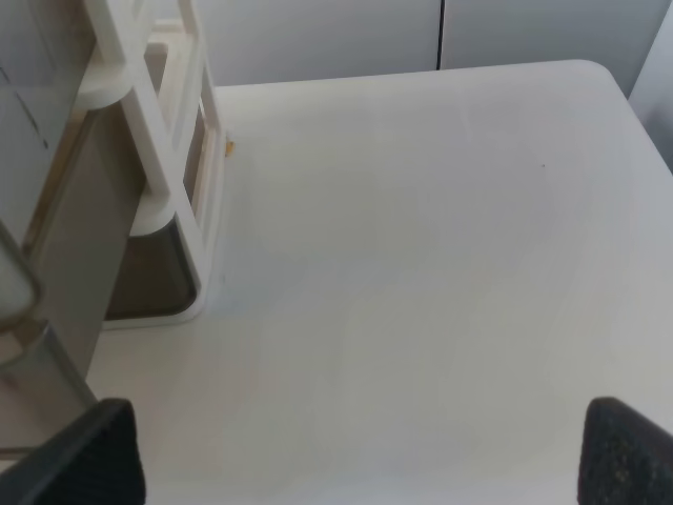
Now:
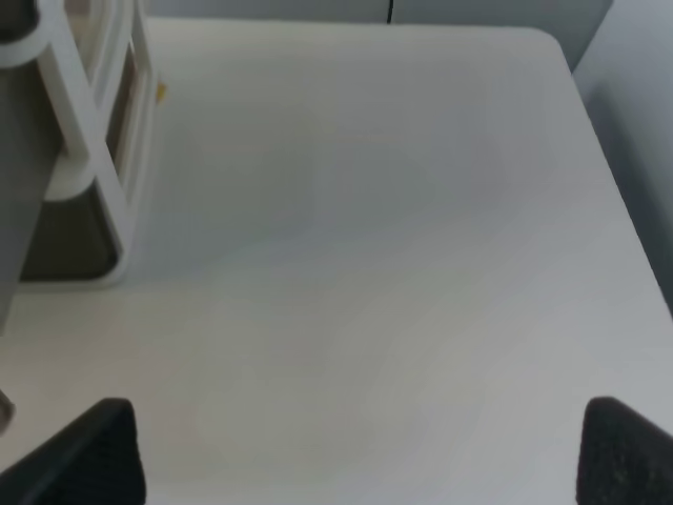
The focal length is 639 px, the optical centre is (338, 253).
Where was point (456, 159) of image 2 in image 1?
[517, 183]
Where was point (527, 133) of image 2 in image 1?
[586, 154]
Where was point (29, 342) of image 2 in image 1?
[118, 377]
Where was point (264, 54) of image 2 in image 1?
[322, 107]
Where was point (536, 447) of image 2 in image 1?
hidden
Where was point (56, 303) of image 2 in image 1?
[141, 340]
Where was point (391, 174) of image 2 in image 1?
[453, 202]
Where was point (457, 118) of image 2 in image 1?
[514, 146]
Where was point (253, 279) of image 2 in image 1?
[325, 307]
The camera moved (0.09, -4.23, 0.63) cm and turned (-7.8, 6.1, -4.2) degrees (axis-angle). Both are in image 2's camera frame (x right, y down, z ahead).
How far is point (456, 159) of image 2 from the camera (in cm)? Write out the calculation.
Same point in image 1: (517, 183)
Lens distortion: small
Corrected for the turn = (517, 183) rotated by (7.8, -6.1, 4.2) degrees = (456, 107)
Shift in y = 107 - 159 = -52 px
Pixels from centre = 107 - 253 = -146 px
Depth = (focal length · move down - pixels from centre · move ahead) / shift = (639 · (-4.23) - (-146) · 0.63) / (-52) = (-2702.97 - (-91.98)) / (-52) = -2610.99 / (-52) = 50.2 cm
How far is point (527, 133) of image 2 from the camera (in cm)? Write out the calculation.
Same point in image 1: (586, 154)
Lens distortion: small
Corrected for the turn = (586, 154) rotated by (7.8, -6.1, 4.2) degrees = (526, 84)
Shift in y = 84 - 133 = -49 px
Pixels from centre = 84 - 253 = -169 px
Depth = (focal length · move down - pixels from centre · move ahead) / shift = (639 · (-4.23) - (-169) · 0.63) / (-49) = (-2702.97 - (-106.47)) / (-49) = -2596.5 / (-49) = 53.0 cm
